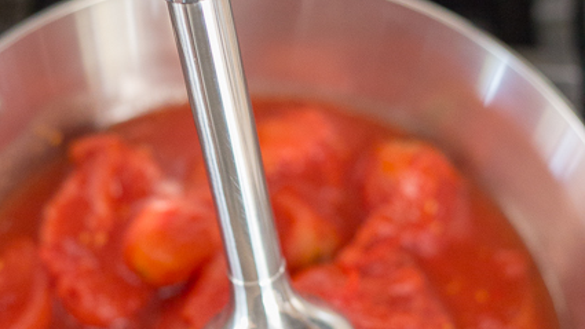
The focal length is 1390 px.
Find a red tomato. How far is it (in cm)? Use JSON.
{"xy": [95, 230], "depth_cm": 54.9}
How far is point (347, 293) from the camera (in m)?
0.519
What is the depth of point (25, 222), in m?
0.567
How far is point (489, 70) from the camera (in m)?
0.559
